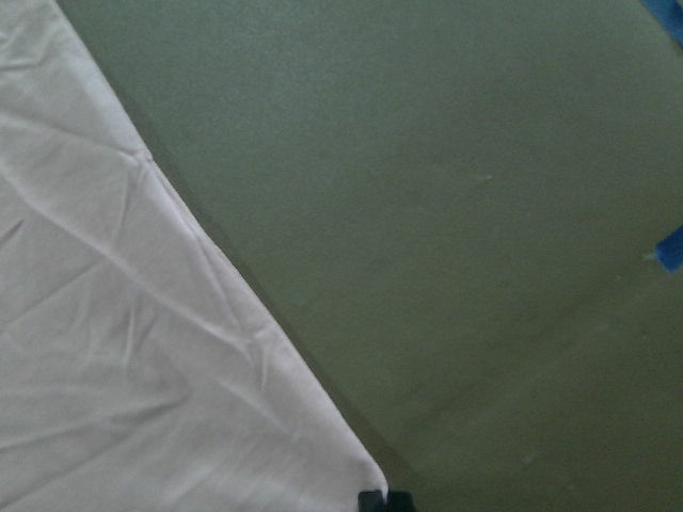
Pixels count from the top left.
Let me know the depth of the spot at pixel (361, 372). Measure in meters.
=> Roughly 0.158m from the viewpoint.
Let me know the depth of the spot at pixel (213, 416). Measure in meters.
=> Roughly 0.156m from the viewpoint.
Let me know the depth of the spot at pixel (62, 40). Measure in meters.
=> Roughly 0.174m from the viewpoint.
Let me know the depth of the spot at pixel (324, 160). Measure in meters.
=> Roughly 0.167m from the viewpoint.
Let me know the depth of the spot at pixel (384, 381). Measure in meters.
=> Roughly 0.157m from the viewpoint.
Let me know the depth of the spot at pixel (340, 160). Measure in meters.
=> Roughly 0.166m from the viewpoint.
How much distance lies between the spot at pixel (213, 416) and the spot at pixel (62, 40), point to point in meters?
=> Straight line: 0.141m.
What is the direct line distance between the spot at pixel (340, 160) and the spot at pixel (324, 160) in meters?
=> Roughly 0.005m.
